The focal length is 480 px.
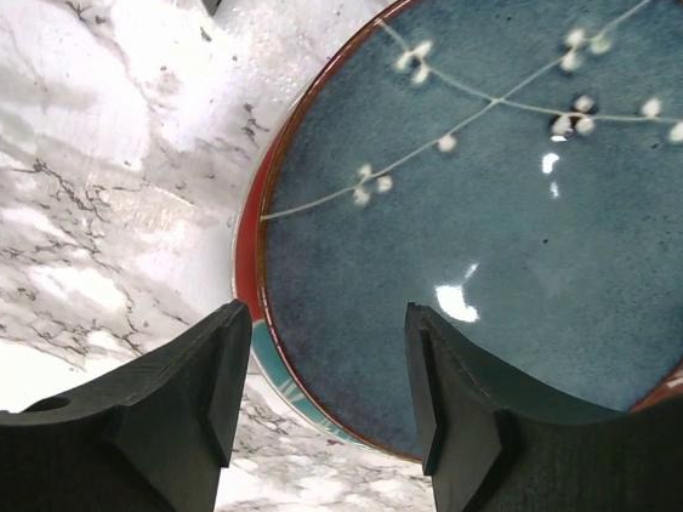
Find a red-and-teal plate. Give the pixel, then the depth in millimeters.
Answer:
(249, 289), 192 millimeters

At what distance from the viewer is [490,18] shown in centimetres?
16.3

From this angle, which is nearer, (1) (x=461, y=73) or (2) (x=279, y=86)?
(1) (x=461, y=73)

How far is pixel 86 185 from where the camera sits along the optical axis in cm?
20.9

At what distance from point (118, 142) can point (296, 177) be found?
91mm

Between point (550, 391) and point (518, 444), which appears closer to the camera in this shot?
point (518, 444)

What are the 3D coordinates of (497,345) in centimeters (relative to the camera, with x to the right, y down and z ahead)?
(7.4, 4.2, 22.3)

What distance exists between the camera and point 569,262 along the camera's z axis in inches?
8.45

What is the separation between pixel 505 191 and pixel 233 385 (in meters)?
0.136

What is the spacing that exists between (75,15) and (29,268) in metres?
0.111

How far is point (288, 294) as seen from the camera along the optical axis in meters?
0.184

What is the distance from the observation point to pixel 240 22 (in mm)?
199

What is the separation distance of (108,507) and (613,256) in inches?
8.67

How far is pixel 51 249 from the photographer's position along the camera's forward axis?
8.47 inches

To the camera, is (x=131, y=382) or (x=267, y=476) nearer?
(x=131, y=382)

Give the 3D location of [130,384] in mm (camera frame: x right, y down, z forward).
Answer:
(-37, 22, 84)

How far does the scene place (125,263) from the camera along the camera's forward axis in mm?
222

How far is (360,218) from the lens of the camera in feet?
0.621
